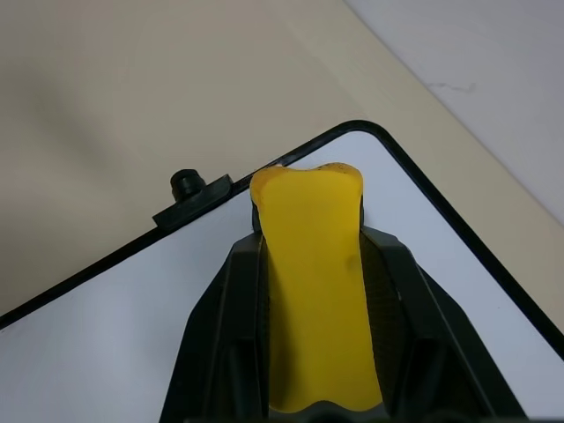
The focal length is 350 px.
is the side knob left or right of the yellow eraser in this picture? Answer: Left
Does the width of the side knob exceed 30 mm? Answer: Nope
To bring the yellow eraser over to the side knob, does the robot need to move it down or up in the image? Answer: Up
